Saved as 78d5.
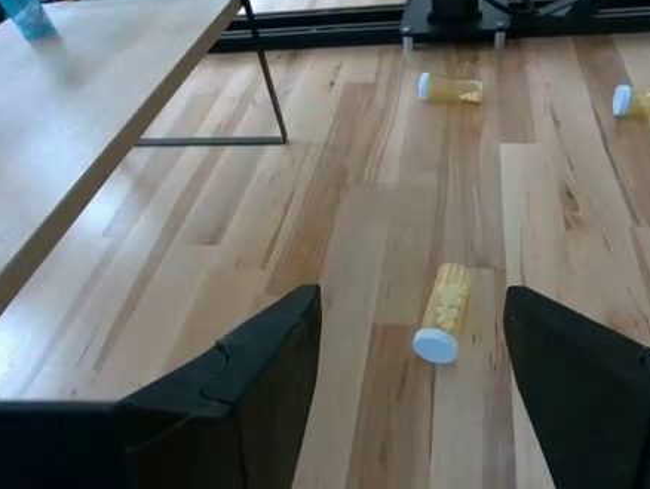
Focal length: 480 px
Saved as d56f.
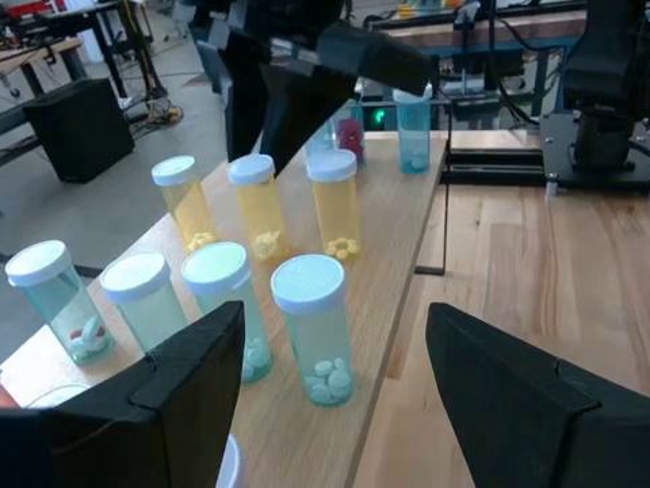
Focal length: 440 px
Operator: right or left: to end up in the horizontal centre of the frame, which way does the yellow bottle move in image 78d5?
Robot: left
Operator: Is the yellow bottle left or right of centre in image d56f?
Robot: left
